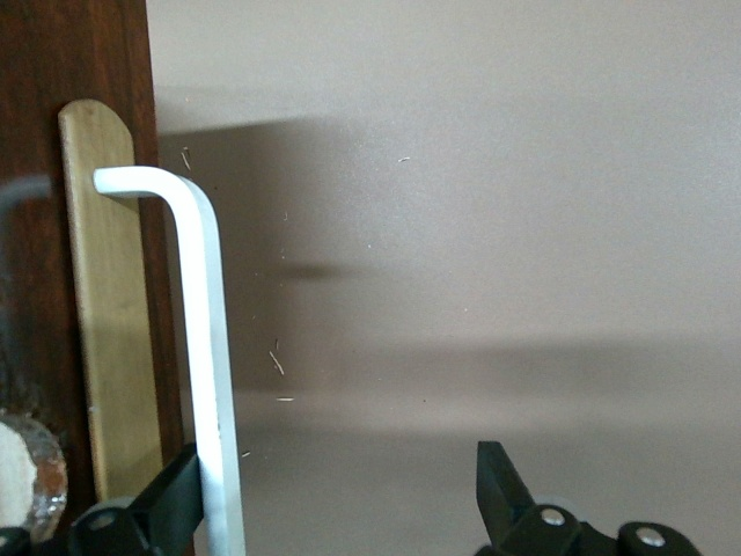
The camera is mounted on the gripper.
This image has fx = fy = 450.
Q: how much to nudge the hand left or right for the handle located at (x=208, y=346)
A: 3.8 centimetres left.
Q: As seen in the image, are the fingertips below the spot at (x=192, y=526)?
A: No.
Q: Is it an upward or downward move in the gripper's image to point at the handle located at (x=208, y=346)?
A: Up.
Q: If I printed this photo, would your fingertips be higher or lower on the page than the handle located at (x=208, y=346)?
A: Lower.
